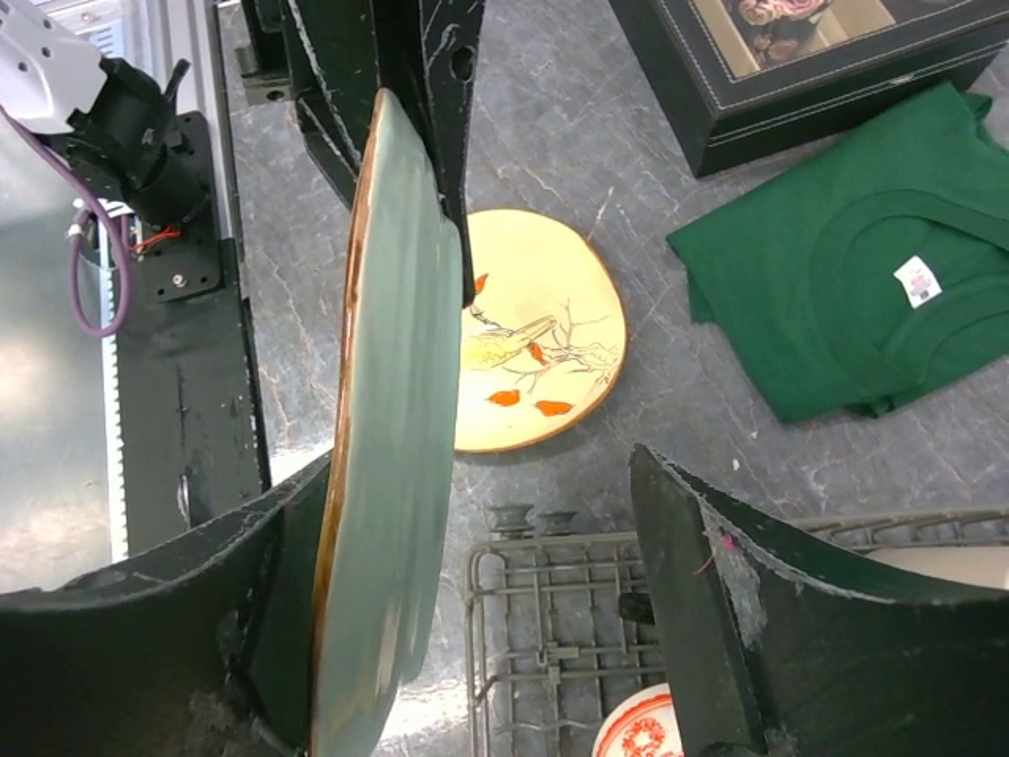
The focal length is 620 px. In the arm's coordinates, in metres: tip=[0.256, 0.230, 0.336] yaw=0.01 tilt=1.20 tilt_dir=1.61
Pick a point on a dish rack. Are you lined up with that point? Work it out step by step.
Dish rack: pixel (555, 658)
Going straight down, the gripper lands at: (535, 551)
Offset right in the image ≈ 0.012 m
Offset up in the image ≈ -0.072 m
Image right, in the arm's axes = (cos(yaw), sin(yaw)) = (cos(0.01), sin(0.01)) = (1.000, 0.010)
Image up, in the arm's axes = (-sin(yaw), cos(yaw)) = (-0.010, 1.000)
Move = offset right × image right + offset up × image up = 0.012 × (1.000, 0.010) + (-0.072) × (-0.010, 1.000) = (0.013, -0.072) m
Goal = tip + move = (0.256, 0.230) + (0.013, -0.072) = (0.269, 0.158) m
Distance to move = √(0.013² + (-0.072)²) = 0.073 m
Lined up (within 0.02 m)? 0.073 ≥ 0.02, so no
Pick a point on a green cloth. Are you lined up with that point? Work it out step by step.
Green cloth: pixel (793, 267)
Going straight down, the gripper lands at: (535, 551)
Offset right in the image ≈ 0.204 m
Offset up in the image ≈ 0.204 m
Image right, in the arm's axes = (cos(yaw), sin(yaw)) = (cos(0.01), sin(0.01)) = (1.000, 0.010)
Image up, in the arm's axes = (-sin(yaw), cos(yaw)) = (-0.010, 1.000)
Move = offset right × image right + offset up × image up = 0.204 × (1.000, 0.010) + 0.204 × (-0.010, 1.000) = (0.202, 0.206) m
Goal = tip + move = (0.256, 0.230) + (0.202, 0.206) = (0.458, 0.436) m
Distance to move = √(0.202² + 0.206²) = 0.289 m
Lined up (within 0.02 m)? 0.289 ≥ 0.02, so no
